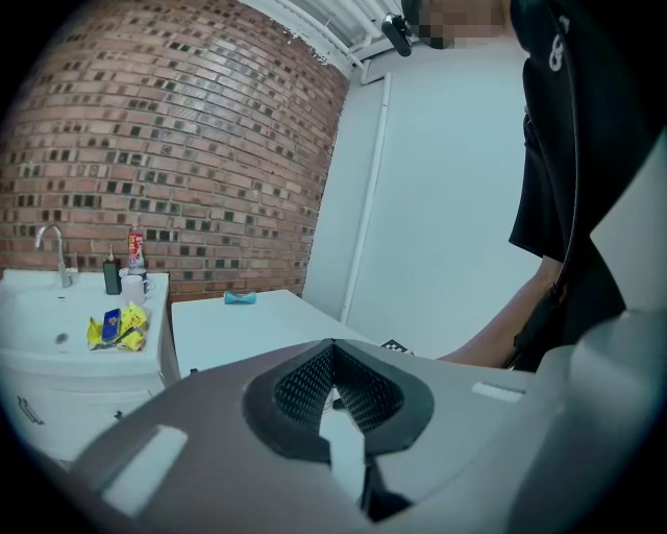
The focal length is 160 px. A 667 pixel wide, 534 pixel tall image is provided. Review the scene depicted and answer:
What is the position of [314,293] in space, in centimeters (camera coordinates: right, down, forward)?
(-14.1, 21.2, 110.5)

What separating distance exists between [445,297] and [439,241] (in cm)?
24.3

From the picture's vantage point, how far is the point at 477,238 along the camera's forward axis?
1.636ft

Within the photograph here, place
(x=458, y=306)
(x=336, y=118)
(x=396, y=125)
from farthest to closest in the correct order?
(x=336, y=118) → (x=396, y=125) → (x=458, y=306)

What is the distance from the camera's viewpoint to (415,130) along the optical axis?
24.86 inches

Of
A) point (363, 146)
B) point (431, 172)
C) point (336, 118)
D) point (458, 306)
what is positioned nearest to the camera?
point (458, 306)

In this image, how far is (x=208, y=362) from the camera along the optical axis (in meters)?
0.304

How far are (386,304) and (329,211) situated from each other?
67.7 centimetres

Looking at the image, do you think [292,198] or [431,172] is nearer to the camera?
[431,172]

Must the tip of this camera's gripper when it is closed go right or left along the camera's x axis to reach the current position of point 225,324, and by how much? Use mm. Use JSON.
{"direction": "left", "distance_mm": 387}

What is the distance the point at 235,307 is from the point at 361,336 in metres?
0.546

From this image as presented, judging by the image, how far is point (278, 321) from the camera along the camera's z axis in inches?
23.11

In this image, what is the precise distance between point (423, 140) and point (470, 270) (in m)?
0.666

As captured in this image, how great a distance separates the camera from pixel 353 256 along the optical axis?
899mm

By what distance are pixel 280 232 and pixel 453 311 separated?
98.1cm

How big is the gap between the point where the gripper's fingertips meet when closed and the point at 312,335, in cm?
50.5

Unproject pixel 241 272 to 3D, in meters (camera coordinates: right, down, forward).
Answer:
(-0.512, 0.049, 0.798)

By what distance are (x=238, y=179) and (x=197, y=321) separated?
652mm

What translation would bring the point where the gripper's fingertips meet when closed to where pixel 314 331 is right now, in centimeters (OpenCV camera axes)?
(-8.5, 21.0, 47.7)

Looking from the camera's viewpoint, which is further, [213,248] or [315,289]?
[315,289]

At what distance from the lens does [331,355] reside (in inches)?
3.78

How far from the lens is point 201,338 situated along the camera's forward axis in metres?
0.368

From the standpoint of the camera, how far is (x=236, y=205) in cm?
68.5

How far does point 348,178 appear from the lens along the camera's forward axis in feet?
3.019

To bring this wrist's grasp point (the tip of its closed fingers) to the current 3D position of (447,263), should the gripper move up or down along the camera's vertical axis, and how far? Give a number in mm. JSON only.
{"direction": "up", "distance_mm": 56}

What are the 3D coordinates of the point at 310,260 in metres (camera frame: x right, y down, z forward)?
(-0.174, -0.027, 1.135)
